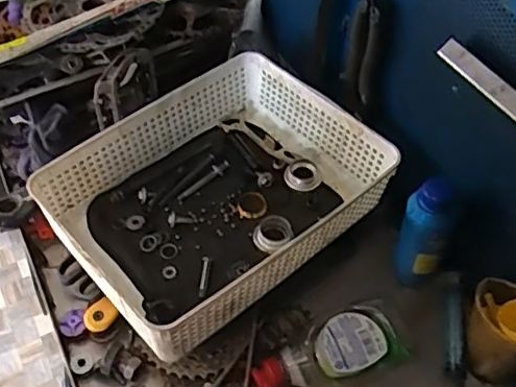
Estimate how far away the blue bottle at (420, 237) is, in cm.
60.9
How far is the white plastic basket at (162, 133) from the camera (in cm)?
65.6
